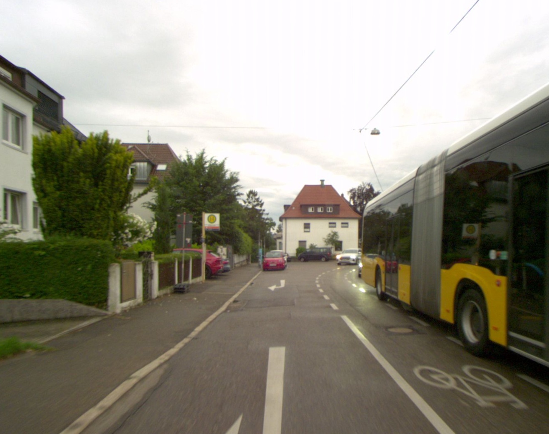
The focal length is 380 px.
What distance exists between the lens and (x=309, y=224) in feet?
196

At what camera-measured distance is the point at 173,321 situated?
905cm

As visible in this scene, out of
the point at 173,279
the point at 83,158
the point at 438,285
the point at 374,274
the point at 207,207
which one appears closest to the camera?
the point at 438,285

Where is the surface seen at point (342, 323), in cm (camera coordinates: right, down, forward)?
(152, 239, 817)

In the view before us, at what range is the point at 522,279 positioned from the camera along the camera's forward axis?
13.6 ft

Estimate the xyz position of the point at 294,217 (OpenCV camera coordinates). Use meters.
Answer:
(3.30, 0.23, 59.42)

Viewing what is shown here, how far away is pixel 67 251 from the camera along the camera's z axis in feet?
29.9

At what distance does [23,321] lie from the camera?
885 centimetres

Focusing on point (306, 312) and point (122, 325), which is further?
point (306, 312)

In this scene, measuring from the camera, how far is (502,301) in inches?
173

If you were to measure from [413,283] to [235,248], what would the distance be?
26305 mm

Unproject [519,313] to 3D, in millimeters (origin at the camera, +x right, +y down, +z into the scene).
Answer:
(2631, 1040, 3886)

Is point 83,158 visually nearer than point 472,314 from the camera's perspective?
No

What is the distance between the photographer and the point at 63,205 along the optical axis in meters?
9.43

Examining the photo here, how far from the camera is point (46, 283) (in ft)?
29.8

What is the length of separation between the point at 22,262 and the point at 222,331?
5.13m

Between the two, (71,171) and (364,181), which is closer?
(71,171)

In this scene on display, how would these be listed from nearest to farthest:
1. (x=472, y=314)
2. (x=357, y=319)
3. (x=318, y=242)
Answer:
(x=472, y=314)
(x=357, y=319)
(x=318, y=242)

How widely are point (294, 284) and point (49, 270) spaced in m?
11.2

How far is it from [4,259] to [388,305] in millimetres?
9944

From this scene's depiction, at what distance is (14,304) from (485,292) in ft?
33.2

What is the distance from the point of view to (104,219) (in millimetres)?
9983

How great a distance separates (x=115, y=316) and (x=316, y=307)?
17.6ft
